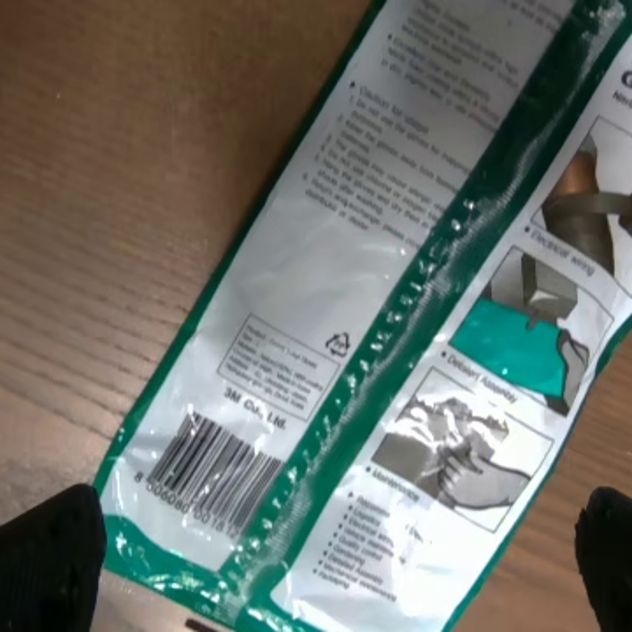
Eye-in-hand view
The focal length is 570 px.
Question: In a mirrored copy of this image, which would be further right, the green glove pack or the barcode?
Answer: the barcode

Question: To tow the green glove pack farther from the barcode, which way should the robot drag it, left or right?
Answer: right

